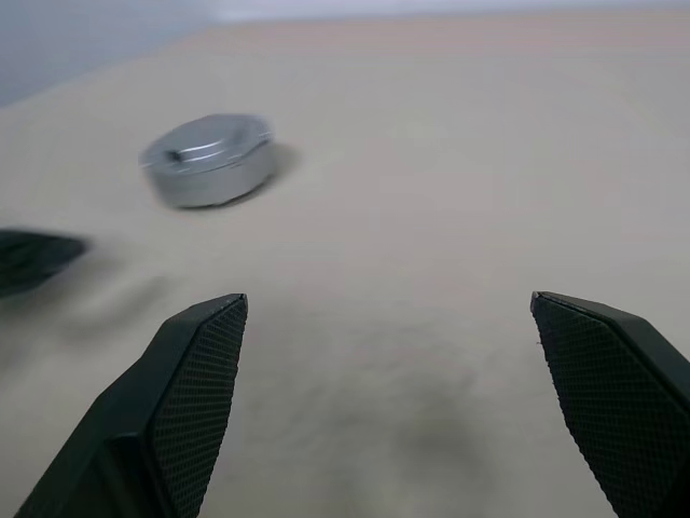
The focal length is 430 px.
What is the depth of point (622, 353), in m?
0.07
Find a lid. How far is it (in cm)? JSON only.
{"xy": [209, 142], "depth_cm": 28.6}
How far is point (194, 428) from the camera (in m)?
0.07
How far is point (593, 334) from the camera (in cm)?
7.9
